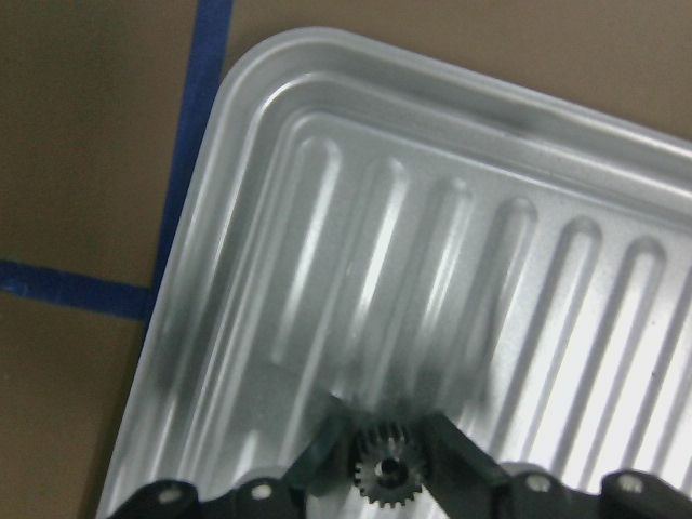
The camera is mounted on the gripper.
**For this image, determine the depth of pixel [413, 24].**
Roughly 14.7 cm

**How far off is pixel [594, 447] from whoever took this picture?**
Roughly 15.5 cm

**how far away is pixel [222, 488] from the camera in this shot**
Roughly 15.2 cm

**Looking at this photo, what's the depth of pixel [363, 65]?**
Roughly 14.0 cm

**Could you estimate how far pixel [399, 186] is from the camera?**
Roughly 14.9 cm

**Range to pixel [128, 40]?**
Roughly 14.5 cm

**Could you tell me how far apart pixel [594, 447] and pixel [363, 65] really are?**
Roughly 13.4 cm

**More than 30 cm between the camera and pixel [264, 382]? Yes or no?**
No

